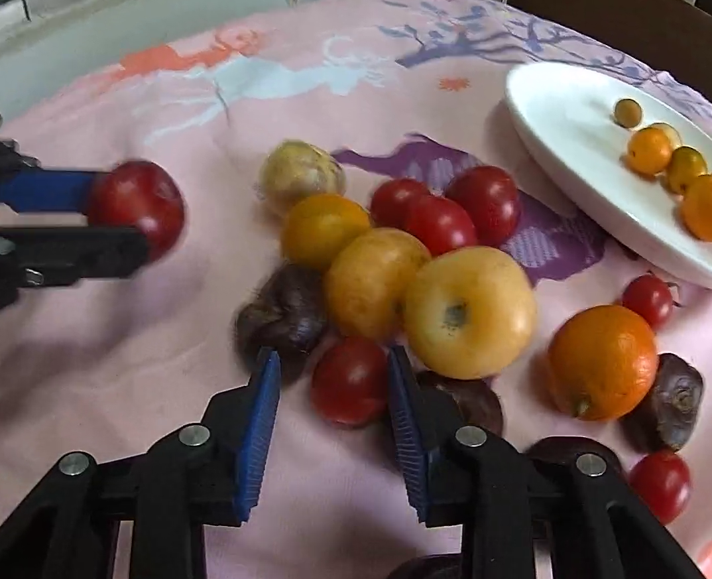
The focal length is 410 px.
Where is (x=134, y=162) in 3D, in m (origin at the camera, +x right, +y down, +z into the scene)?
(-0.079, -0.044, 0.125)

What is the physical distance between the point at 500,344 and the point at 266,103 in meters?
0.243

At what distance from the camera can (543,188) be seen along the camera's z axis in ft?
0.765

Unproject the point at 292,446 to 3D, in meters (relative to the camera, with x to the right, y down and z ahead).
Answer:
(-0.022, 0.055, 0.134)

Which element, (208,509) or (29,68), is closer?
(208,509)

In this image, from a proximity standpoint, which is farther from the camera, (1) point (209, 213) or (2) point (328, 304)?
(1) point (209, 213)

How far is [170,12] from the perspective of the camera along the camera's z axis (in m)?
0.950

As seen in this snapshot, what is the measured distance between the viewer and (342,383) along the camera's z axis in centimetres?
12.6

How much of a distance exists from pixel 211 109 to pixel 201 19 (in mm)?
1142

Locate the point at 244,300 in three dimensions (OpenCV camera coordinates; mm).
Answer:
(-48, 5, 172)

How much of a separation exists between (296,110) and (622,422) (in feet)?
0.899

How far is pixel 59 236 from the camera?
9.8cm

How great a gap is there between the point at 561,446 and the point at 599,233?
146 mm

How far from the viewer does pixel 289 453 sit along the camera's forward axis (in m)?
0.132

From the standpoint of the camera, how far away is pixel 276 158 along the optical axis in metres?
0.180

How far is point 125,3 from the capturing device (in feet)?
2.721

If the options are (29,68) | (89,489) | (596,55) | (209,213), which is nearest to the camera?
(89,489)

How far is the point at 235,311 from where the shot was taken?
0.167m

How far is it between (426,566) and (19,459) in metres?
0.136

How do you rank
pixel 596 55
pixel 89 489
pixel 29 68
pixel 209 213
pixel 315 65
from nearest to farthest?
pixel 89 489, pixel 209 213, pixel 315 65, pixel 596 55, pixel 29 68

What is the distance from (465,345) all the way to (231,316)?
0.097m

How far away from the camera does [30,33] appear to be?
2.202ft
